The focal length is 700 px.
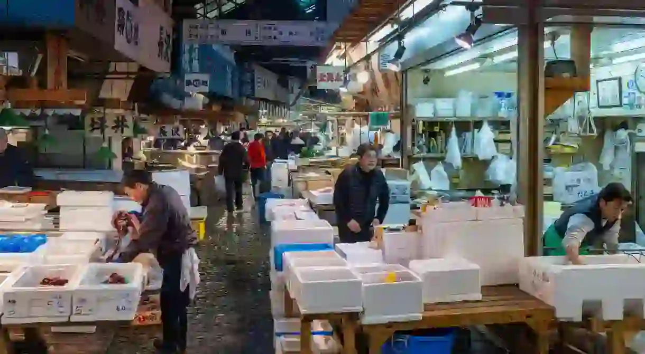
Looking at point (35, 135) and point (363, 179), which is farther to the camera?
point (35, 135)

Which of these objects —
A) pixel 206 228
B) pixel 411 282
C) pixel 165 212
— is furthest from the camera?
pixel 206 228

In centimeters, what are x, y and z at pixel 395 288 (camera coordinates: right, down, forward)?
(46, 70, 445)

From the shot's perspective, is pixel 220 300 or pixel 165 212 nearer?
pixel 165 212

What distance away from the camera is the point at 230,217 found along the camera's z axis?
1678cm

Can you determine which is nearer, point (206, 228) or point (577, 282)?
point (577, 282)

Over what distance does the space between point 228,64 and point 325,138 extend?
823 centimetres

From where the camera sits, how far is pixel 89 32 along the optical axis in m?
8.05

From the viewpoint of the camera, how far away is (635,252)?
18.7ft

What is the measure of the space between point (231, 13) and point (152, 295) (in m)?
19.2

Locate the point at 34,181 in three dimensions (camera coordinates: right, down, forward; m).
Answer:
(-4.28, 0.07, 10.47)

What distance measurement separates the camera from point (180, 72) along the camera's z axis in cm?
1575

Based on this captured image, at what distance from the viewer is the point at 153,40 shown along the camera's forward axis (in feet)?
38.4

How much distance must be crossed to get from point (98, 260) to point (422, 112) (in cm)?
560

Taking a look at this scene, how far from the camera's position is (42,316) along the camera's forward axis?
465 centimetres

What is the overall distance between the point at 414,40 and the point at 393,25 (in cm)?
122

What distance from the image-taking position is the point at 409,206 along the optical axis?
34.3 ft

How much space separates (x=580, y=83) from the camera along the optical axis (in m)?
6.89

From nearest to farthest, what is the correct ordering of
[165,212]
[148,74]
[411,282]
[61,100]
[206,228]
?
[411,282] < [165,212] < [61,100] < [148,74] < [206,228]

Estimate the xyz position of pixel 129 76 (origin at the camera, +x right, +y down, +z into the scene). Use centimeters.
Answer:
(-318, -167, 1164)

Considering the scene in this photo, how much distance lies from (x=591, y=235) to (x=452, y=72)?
5.21 metres

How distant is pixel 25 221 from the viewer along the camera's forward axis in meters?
7.50

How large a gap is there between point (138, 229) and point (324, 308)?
8.10 feet
